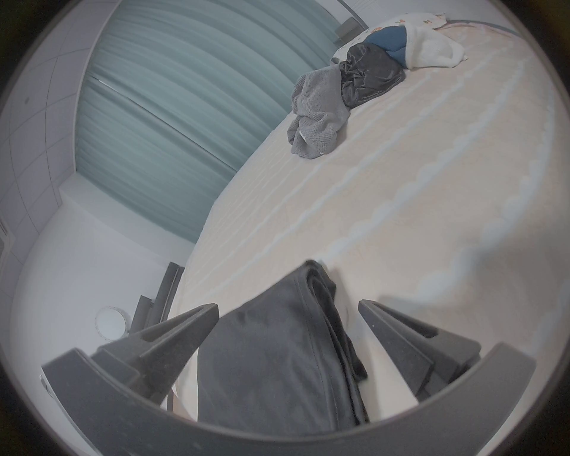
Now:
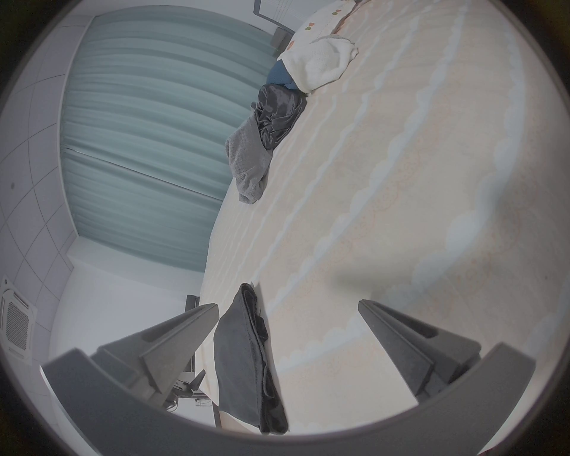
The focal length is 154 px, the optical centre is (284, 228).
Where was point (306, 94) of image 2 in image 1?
[407, 69]
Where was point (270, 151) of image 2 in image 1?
[348, 109]
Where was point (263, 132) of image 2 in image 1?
[347, 85]
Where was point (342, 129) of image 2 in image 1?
[485, 104]
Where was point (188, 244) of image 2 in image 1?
[186, 210]
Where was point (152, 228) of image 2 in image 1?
[152, 182]
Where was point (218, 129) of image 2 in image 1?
[255, 95]
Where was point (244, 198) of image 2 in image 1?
[304, 148]
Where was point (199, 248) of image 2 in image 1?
[196, 216]
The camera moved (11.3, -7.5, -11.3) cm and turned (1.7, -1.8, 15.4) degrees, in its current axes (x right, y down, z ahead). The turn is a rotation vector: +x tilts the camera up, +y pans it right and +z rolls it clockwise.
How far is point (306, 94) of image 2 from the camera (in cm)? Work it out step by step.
Match in image 1: (407, 69)
Lens distortion: too large to triangulate
Depth ≈ 28.9 cm
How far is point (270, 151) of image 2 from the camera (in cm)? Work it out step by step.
Match in image 1: (348, 109)
Lens distortion: too large to triangulate
Depth ≈ 39.1 cm
